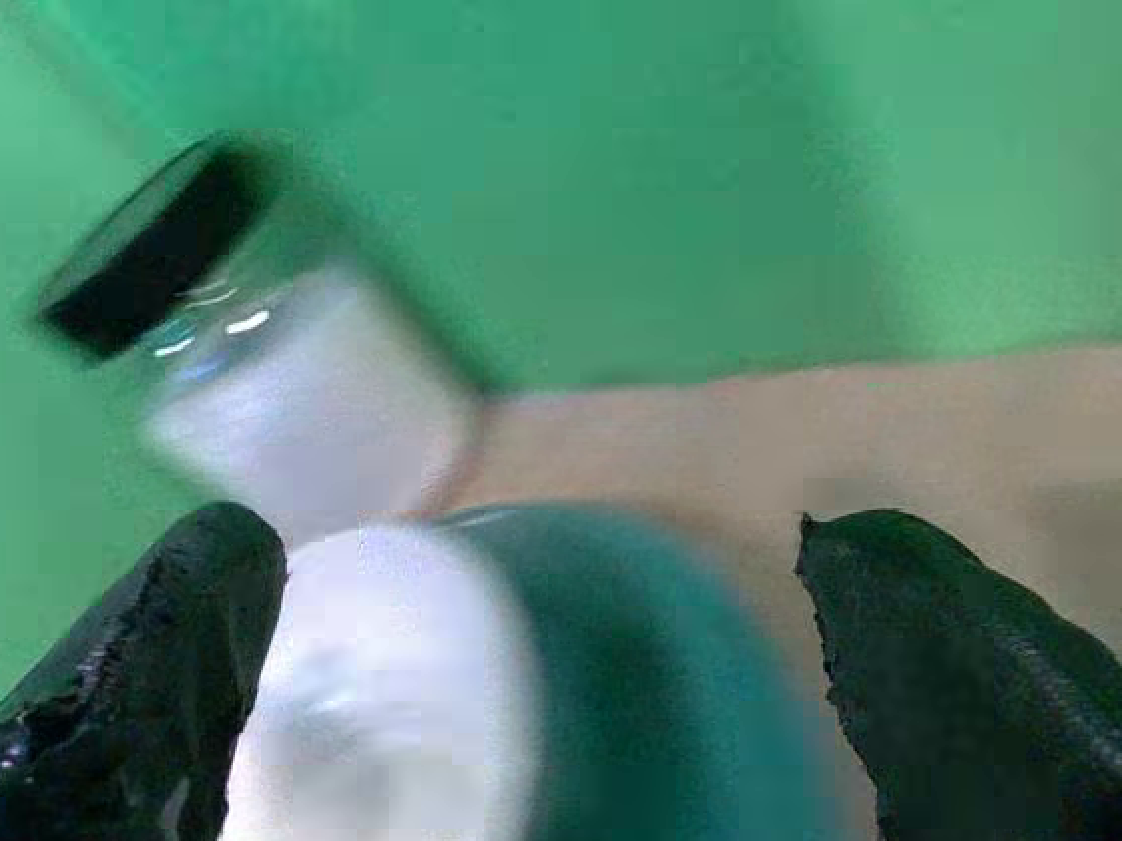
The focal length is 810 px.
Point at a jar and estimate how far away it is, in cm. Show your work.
Position in the image: (295, 389)
Opposite edges: (160, 452), (374, 267)
Size in the image = √((374 − 160)² + (452 − 267)²) = 283 px
Real size ≈ 11.0 cm
Distance from the camera = focal length × real size ÷ size in the image = 810 × 11.0 ÷ 283 = 31.5 cm
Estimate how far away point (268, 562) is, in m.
0.10
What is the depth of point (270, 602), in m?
0.10
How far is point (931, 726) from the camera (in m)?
0.08
